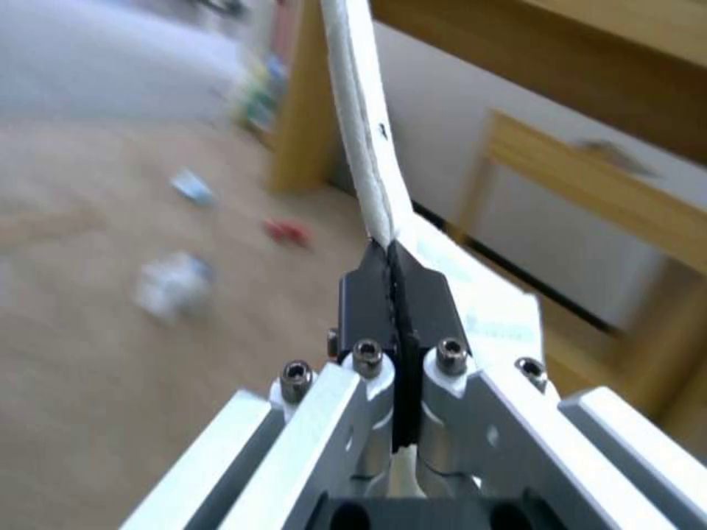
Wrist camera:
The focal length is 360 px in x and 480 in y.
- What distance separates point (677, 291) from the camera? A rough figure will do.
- about 35 inches
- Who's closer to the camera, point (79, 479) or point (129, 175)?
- point (79, 479)
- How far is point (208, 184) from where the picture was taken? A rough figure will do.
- about 48 inches
